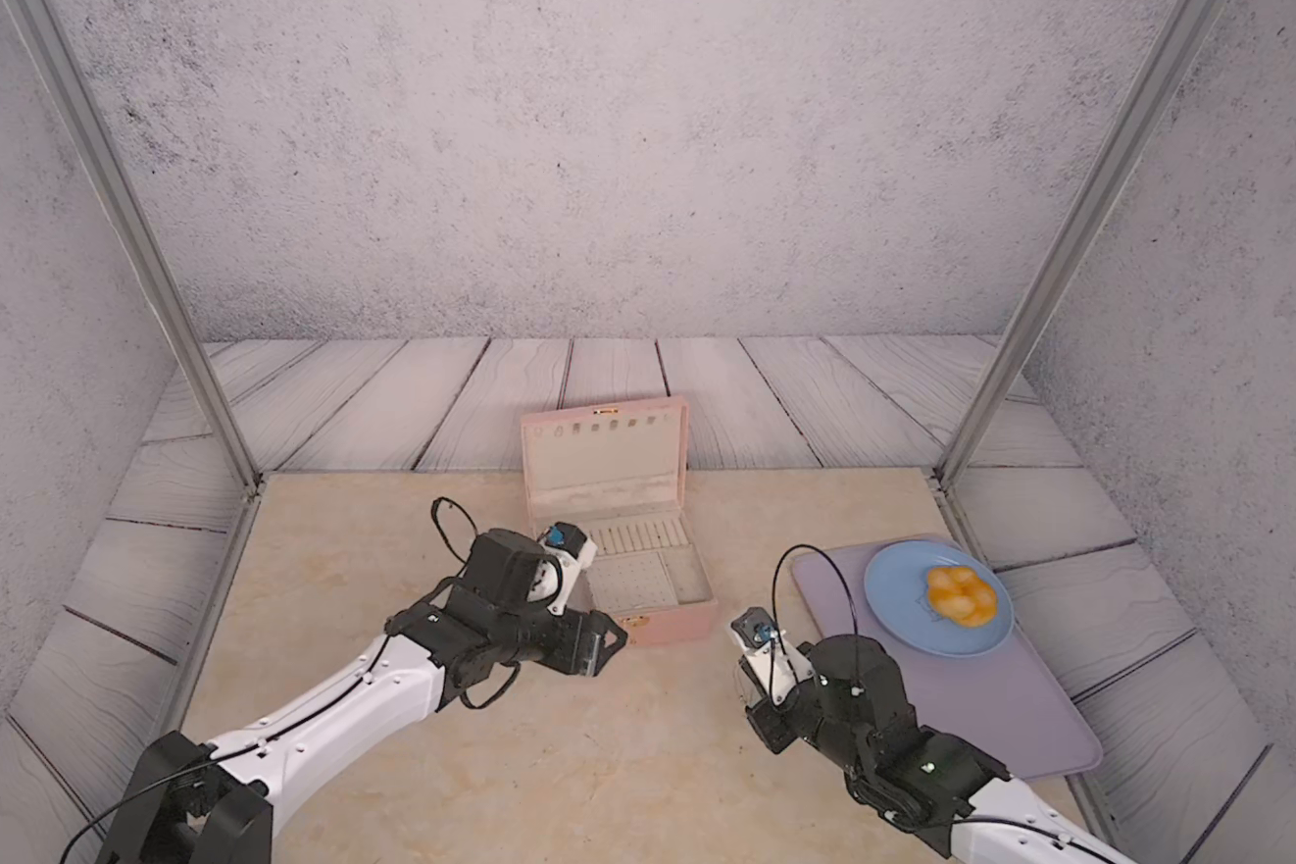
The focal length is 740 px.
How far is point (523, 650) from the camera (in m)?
0.710
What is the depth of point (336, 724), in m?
0.513
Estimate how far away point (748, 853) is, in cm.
84.0
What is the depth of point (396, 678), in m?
0.560
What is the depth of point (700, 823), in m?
0.868
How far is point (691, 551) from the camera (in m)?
1.035
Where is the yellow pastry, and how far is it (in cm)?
(959, 594), 103.2 cm
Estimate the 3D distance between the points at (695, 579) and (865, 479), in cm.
41.7
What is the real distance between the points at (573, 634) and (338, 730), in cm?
27.8
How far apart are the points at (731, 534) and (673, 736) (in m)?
0.354
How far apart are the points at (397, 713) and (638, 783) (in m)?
0.432
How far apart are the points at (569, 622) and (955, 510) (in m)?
0.839
